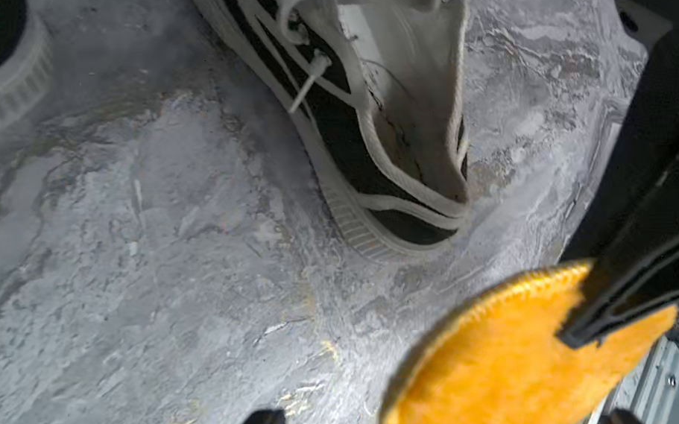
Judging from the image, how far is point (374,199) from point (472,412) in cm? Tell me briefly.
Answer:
Somewhere around 13.1 centimeters.
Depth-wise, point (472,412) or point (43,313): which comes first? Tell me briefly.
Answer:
That's point (472,412).
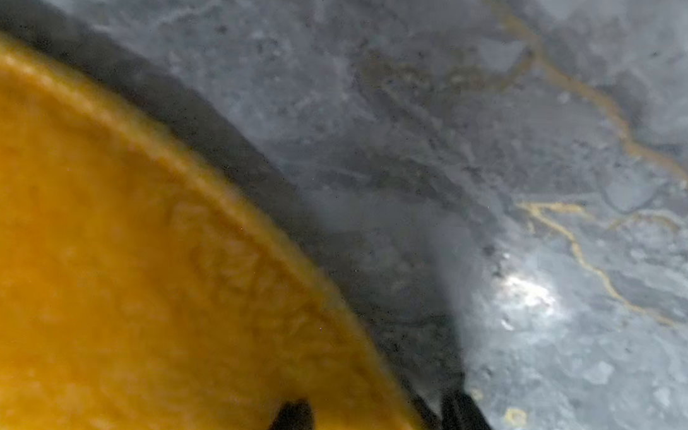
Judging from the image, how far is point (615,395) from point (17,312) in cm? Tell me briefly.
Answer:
Somewhere around 12.4 centimeters.
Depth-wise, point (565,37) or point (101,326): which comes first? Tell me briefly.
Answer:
That's point (565,37).
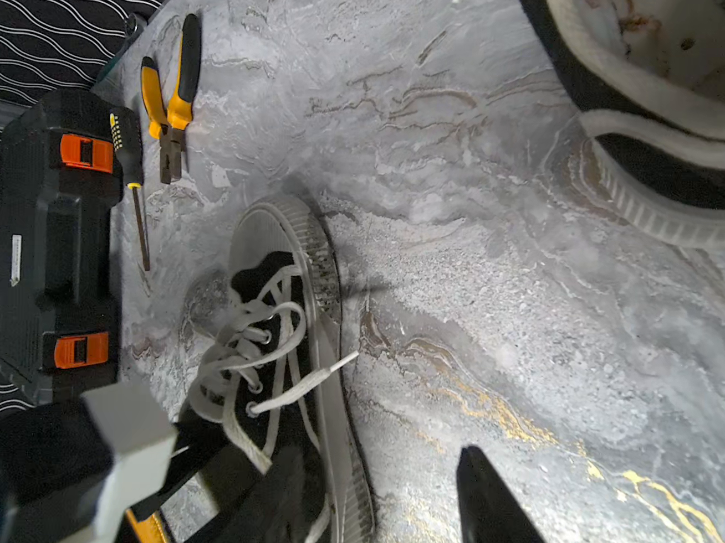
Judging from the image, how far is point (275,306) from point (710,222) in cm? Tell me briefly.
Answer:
Somewhere around 23.1 centimeters.
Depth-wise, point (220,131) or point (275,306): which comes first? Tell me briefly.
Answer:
That's point (275,306).
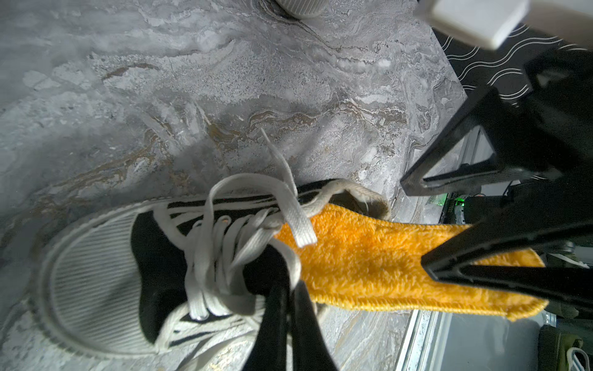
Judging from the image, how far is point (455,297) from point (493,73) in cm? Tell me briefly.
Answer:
Somewhere around 55.0 centimeters.
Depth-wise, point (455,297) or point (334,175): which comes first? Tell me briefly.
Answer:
That's point (455,297).
